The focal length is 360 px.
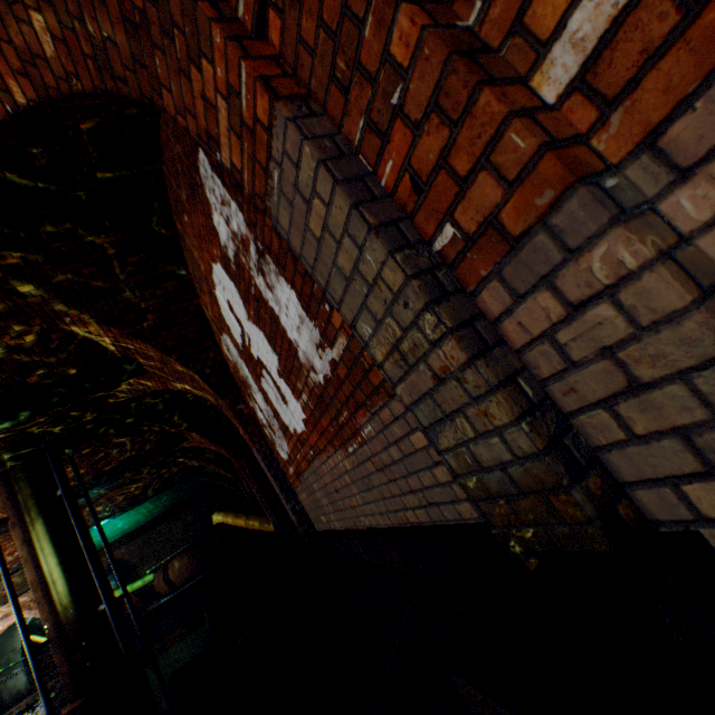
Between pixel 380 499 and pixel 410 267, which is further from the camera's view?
pixel 380 499

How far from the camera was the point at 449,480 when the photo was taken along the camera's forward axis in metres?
1.62

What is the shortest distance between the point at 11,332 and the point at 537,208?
5711 mm

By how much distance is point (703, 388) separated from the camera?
61 cm

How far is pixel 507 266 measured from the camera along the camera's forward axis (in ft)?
2.69

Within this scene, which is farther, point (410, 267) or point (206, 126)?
point (206, 126)

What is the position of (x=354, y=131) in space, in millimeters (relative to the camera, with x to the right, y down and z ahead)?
(-8, -660, 1043)

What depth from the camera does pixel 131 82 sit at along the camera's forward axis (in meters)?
1.78

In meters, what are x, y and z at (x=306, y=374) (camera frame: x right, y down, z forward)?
(-0.38, 0.13, 2.65)

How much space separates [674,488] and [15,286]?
545cm

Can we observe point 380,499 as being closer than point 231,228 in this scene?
Yes

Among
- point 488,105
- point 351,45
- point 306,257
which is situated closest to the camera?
point 488,105

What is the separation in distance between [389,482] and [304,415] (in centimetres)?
120

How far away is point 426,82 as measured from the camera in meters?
0.80

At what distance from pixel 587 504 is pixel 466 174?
81 cm

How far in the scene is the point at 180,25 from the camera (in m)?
1.32

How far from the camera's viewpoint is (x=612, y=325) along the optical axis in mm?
688

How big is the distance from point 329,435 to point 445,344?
2.01 meters

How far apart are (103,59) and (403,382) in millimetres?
2188

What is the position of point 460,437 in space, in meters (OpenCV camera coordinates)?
(0.32, 0.24, 1.09)

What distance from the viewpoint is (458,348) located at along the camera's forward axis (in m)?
0.93

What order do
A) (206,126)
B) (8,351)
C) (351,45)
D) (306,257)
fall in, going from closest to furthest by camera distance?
(351,45)
(306,257)
(206,126)
(8,351)

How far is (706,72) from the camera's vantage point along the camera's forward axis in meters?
0.57
